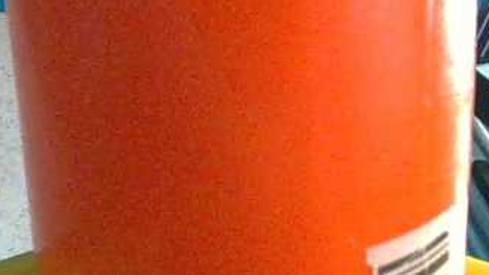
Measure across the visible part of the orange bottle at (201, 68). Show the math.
True size: about 4.7 cm
Edge pixels: (14, 68), (473, 68)
Apparent size = 473 - 14 = 459 px
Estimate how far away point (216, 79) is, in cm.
4.9
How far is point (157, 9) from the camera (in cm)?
4.9
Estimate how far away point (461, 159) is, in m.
0.061
